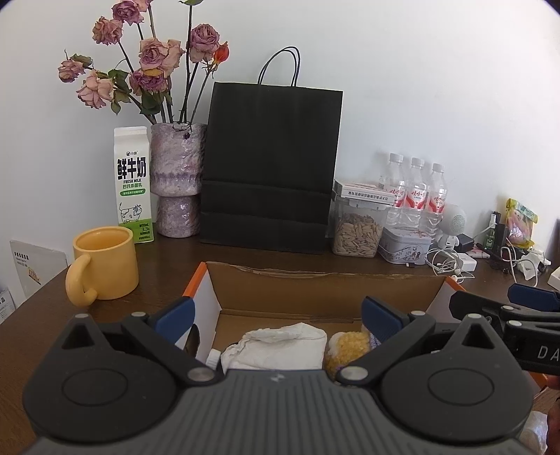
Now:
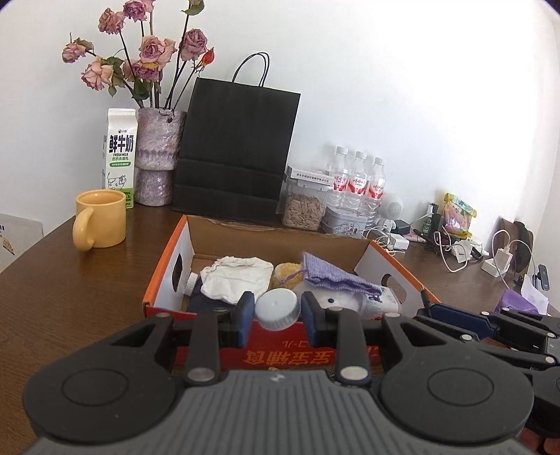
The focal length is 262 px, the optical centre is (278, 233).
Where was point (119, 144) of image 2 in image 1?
[129, 169]
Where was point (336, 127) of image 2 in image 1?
[386, 130]
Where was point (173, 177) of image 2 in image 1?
[198, 203]
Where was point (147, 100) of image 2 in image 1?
[159, 114]
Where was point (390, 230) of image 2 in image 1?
[454, 248]
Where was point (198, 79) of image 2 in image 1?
[216, 84]
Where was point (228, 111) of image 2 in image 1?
[256, 120]
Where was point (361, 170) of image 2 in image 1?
[419, 180]
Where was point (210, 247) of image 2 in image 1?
[242, 300]
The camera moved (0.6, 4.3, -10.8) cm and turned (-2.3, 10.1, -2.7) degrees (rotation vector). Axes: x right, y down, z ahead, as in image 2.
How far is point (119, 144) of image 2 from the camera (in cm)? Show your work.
Match in image 1: (129, 169)
Lens distortion: too large to triangulate
Estimated depth ≈ 46.6 cm
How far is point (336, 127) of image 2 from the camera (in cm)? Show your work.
Match in image 1: (386, 130)
Lens distortion: too large to triangulate
Estimated depth ≈ 67.7 cm
